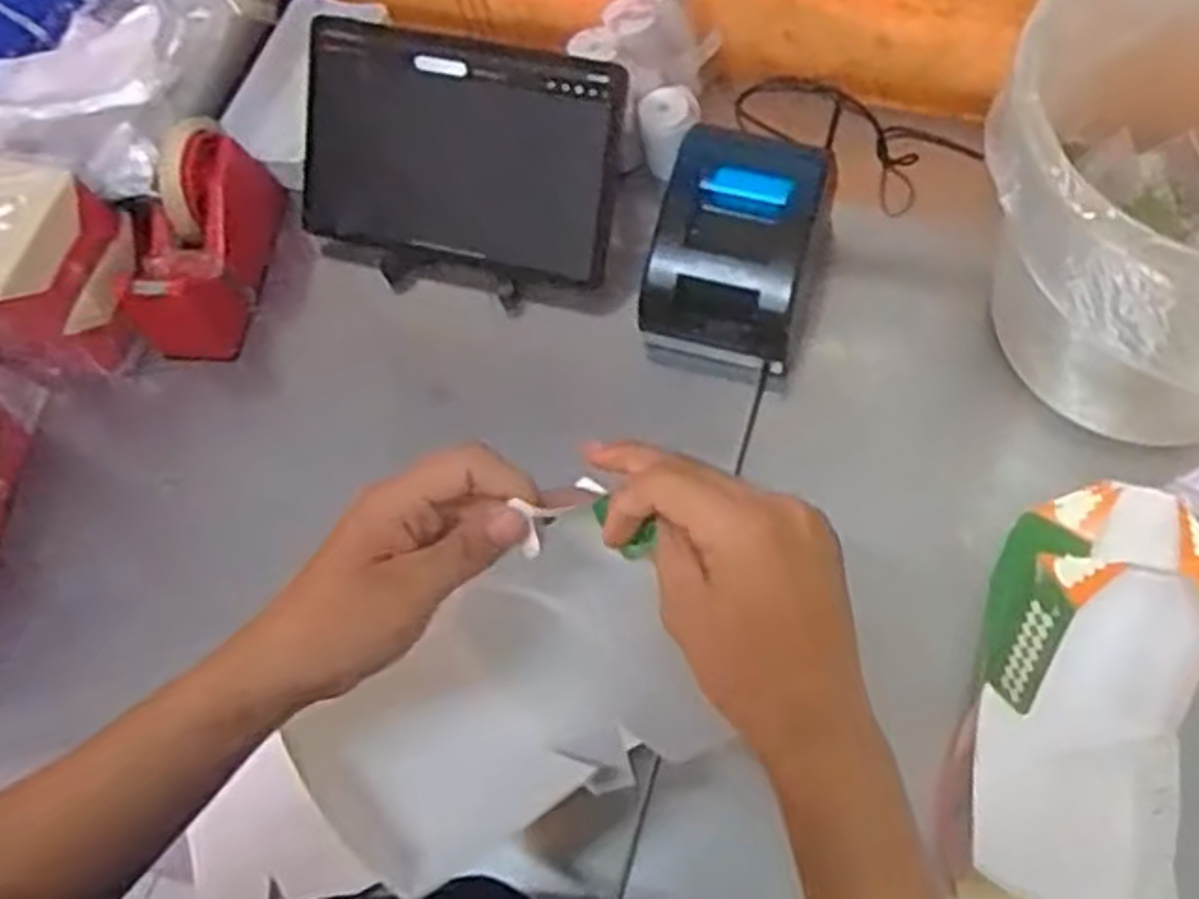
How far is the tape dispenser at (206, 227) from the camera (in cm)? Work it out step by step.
Opposite edges: (226, 132), (169, 358)
True span: about 17.9 cm
Span in pixels = sqrt((226 - 169)^2 + (358 - 132)^2) = 233 px
Focal length: about 1070 px
Depth = focal length * true span / span in pixels = 1070 * 17.9 / 233 = 82.2 cm
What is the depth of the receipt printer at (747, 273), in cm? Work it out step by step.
Opposite edges: (765, 136), (709, 374)
True span: about 18.1 cm
Span in pixels = sqrt((765 - 709)^2 + (374 - 136)^2) = 244 px
Depth = focal length * true span / span in pixels = 1070 * 18.1 / 244 = 79.4 cm
